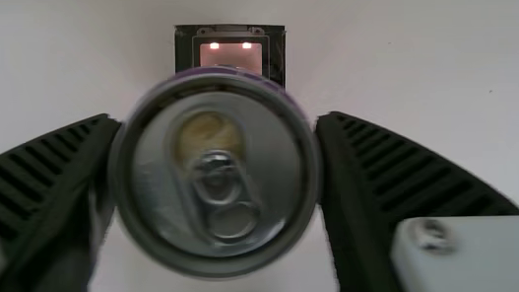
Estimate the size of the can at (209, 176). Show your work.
True size ≈ 5.6 cm
Endpoints: (128, 231), (302, 115)
Apparent size = √((302 - 128)² + (231 - 115)²) = 209 px
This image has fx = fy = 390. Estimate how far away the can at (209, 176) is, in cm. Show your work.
Depth = focal length · true size / apparent size = 390 · 5.6 / 209 = 10.4 cm
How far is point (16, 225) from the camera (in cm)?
7.4
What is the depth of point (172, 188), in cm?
10.4
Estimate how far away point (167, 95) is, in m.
0.106
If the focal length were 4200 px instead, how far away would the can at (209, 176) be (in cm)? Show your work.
Depth = focal length · true size / apparent size = 4200 · 5.6 / 209 = 112.5 cm
